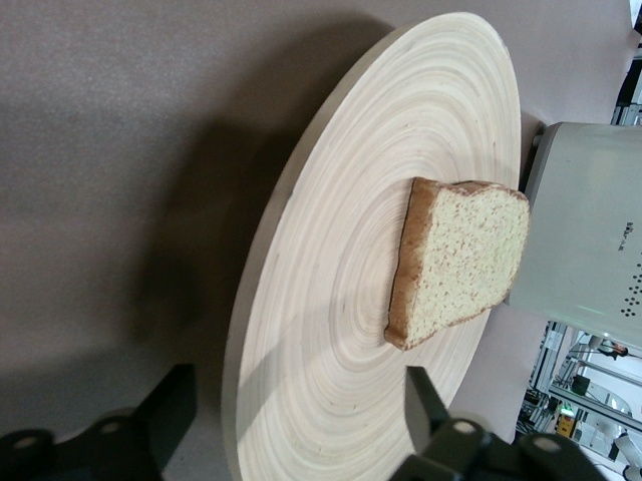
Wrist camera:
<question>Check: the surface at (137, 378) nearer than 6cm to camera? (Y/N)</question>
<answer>N.</answer>
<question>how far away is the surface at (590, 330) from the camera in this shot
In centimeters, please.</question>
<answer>43.7</answer>
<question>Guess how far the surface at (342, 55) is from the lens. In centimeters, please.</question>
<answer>18.9</answer>
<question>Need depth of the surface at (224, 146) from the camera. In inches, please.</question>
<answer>6.0</answer>
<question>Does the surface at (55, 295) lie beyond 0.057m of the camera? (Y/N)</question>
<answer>Y.</answer>
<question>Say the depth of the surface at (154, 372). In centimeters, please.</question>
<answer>15.4</answer>
